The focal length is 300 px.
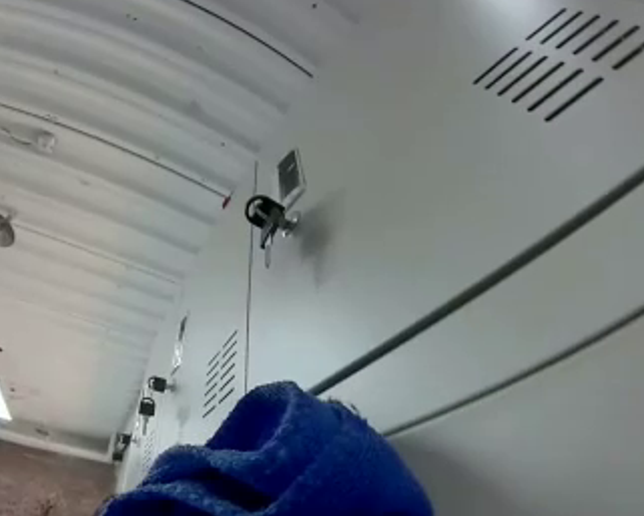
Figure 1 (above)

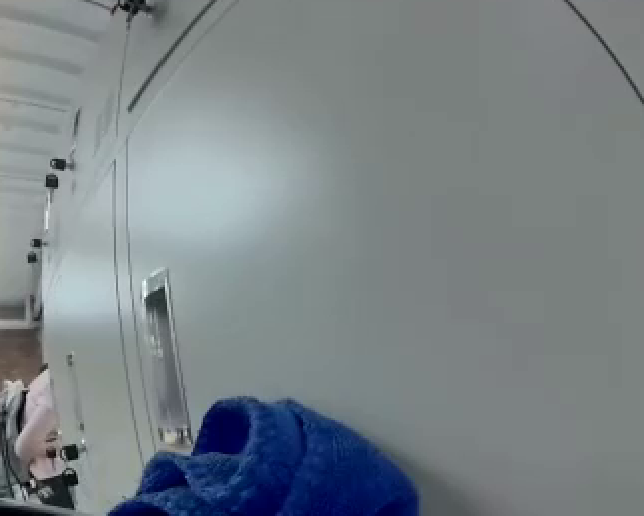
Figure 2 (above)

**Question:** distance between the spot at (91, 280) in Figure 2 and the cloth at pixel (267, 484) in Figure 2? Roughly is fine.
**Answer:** 0.31 m

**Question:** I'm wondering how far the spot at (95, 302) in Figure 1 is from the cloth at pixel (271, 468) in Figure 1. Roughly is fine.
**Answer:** 2.45 m

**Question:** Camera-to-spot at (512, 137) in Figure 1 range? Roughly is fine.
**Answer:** 0.11 m

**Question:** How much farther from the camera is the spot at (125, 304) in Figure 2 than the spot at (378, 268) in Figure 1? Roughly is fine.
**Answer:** 0.06 m

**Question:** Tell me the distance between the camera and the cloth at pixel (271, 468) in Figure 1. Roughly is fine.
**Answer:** 0.06 m

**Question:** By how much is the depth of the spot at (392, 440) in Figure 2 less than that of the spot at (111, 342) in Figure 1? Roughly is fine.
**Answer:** 2.07 m

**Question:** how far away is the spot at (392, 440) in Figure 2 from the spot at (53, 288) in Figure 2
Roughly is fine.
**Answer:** 0.63 m

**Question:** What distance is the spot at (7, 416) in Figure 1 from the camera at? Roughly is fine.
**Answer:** 2.28 m

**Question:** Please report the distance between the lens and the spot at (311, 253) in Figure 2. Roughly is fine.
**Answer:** 0.10 m

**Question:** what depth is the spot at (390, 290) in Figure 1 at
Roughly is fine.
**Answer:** 0.12 m

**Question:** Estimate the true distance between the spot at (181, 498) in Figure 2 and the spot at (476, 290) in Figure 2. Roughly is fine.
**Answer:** 0.10 m

